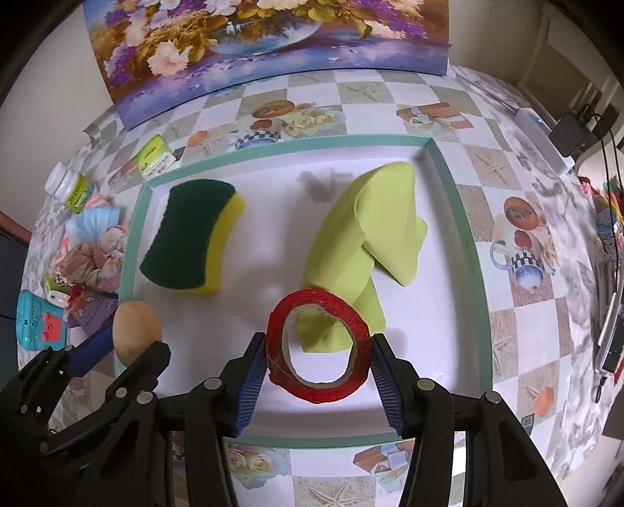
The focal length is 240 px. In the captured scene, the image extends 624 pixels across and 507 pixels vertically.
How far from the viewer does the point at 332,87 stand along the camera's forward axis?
246mm

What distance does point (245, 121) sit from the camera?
243 millimetres

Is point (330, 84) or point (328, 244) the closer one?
point (328, 244)

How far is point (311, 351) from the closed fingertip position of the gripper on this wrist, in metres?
0.039

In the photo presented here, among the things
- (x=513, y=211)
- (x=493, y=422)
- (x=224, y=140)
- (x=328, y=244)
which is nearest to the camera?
(x=493, y=422)

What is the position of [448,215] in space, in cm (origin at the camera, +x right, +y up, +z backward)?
(11.0, 4.9, -17.3)

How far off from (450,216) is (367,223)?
0.111 m

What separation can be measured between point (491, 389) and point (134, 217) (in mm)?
339

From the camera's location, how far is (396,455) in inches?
5.44

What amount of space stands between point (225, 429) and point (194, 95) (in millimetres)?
447

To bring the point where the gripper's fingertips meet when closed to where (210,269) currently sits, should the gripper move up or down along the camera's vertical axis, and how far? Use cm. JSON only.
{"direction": "up", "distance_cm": 4.1}

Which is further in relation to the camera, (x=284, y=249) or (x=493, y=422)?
(x=284, y=249)

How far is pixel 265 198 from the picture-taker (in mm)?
203

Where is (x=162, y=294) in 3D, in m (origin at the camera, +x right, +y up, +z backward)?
(-0.143, -0.018, -0.190)

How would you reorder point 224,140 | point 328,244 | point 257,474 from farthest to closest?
point 224,140 → point 257,474 → point 328,244

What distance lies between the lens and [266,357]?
110 mm

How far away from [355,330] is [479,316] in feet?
0.332

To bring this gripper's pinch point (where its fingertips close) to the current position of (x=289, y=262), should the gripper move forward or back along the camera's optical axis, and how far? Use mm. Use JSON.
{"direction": "forward", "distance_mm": 56}

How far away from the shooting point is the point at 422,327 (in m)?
0.161

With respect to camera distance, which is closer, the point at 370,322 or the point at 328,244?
the point at 328,244

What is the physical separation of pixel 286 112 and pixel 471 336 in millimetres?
299

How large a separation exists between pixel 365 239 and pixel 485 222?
15.7 cm

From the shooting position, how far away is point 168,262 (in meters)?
0.164

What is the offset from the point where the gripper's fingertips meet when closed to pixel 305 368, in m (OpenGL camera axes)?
(-0.009, -0.031, -0.033)

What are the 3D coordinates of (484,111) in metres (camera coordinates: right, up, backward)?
(0.240, 0.234, -0.218)

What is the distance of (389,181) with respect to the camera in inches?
4.33

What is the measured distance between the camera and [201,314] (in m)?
0.181
